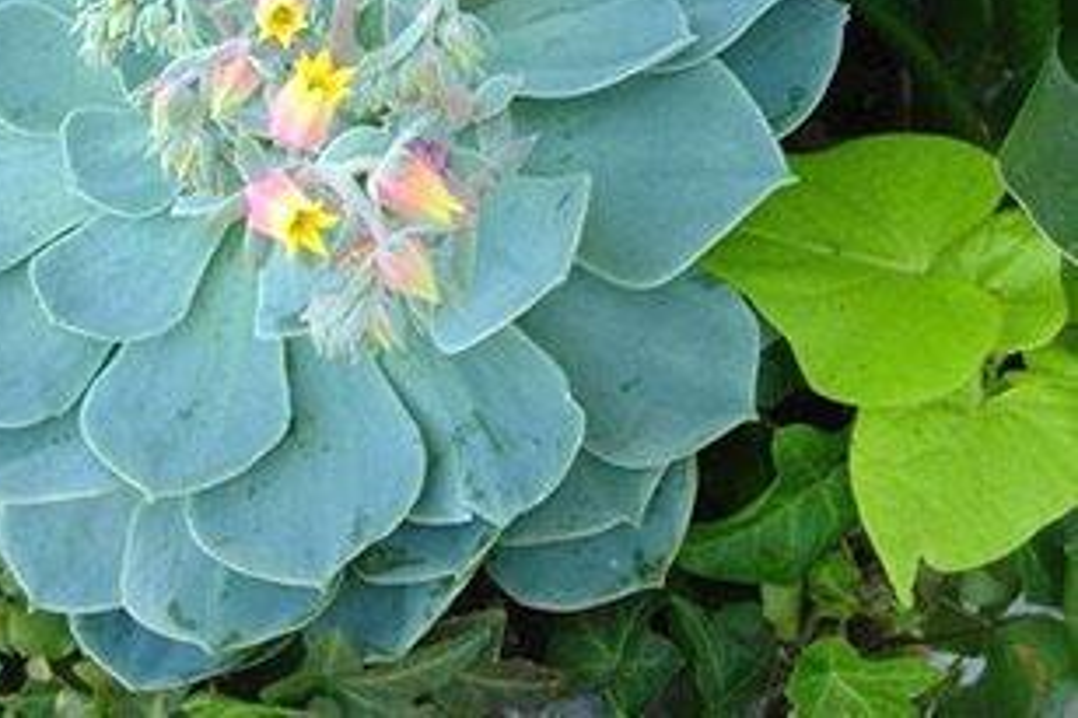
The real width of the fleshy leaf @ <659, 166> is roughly 7.5 cm.
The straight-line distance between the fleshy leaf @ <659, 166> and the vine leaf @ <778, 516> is 13.0 cm.
